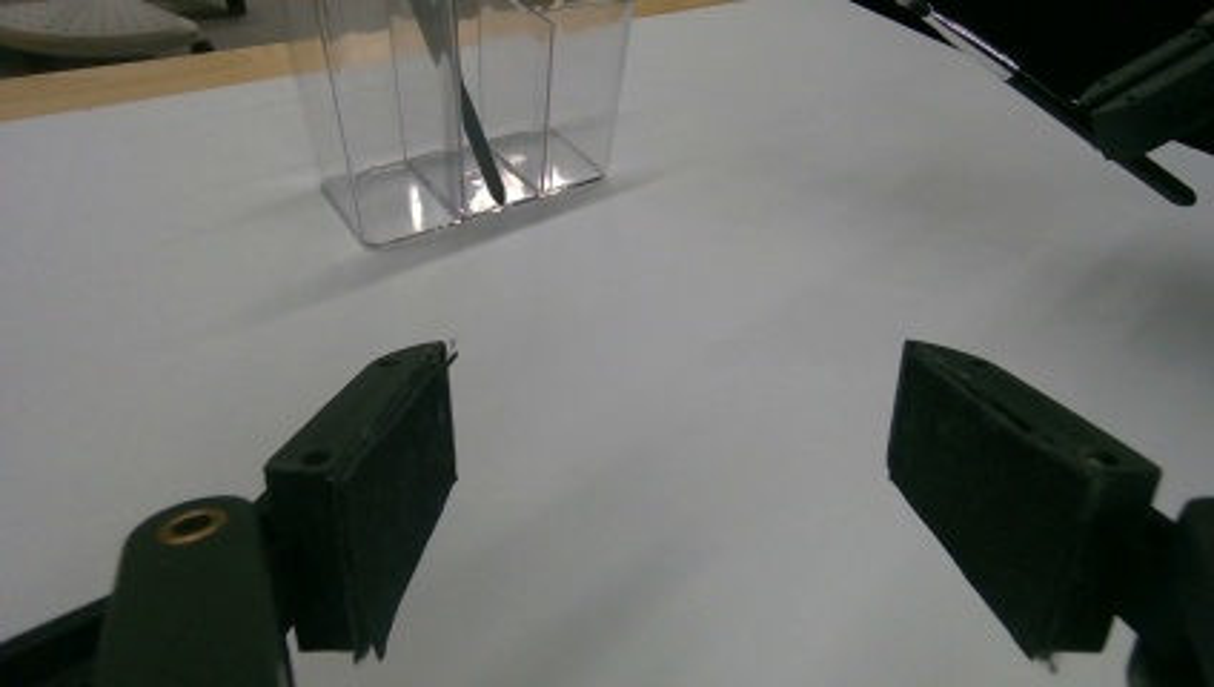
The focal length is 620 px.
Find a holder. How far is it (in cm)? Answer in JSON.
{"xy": [462, 90], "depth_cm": 23.2}
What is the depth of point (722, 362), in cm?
23.8
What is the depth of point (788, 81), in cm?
43.3
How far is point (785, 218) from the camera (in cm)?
31.3
